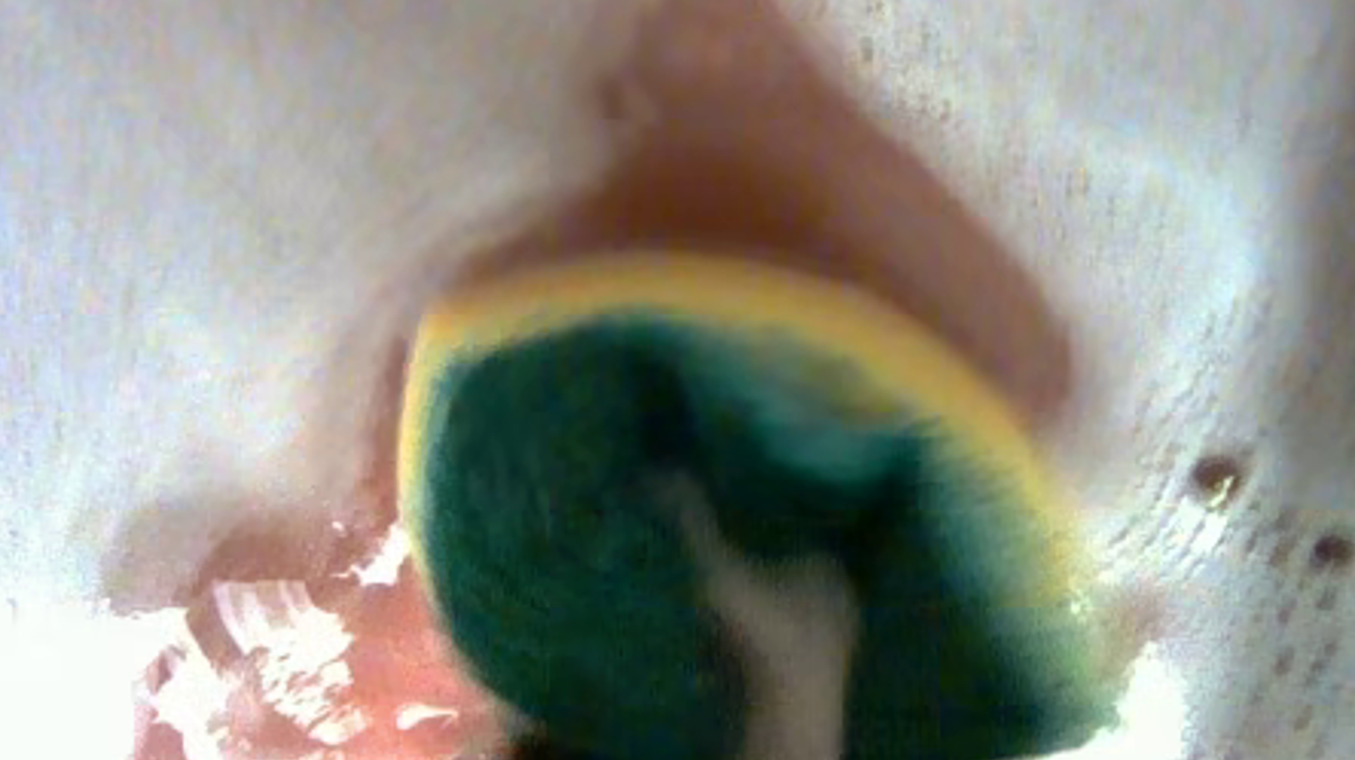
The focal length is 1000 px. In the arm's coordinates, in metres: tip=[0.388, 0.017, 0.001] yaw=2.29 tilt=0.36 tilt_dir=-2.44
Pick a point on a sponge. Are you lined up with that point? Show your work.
Sponge: pixel (617, 370)
Where the gripper would land: (737, 630)
Offset right in the image ≈ -0.010 m
Offset up in the image ≈ 0.027 m
Image right, in the arm's axes = (cos(yaw), sin(yaw)) = (cos(2.29), sin(2.29)) = (-0.659, 0.752)
Image up, in the arm's axes = (-sin(yaw), cos(yaw)) = (-0.752, -0.659)
Move = offset right * image right + offset up * image up = -0.010 * (-0.659, 0.752) + 0.027 * (-0.752, -0.659) = (-0.014, -0.025) m
New position = tip + move = (0.388, 0.017) + (-0.014, -0.025) = (0.374, -0.008) m
Distance to move = sqrt((-0.014)^2 + (-0.025)^2) = 0.029 m
Lined up (within 0.02 m)? 0.029 >= 0.02, so no
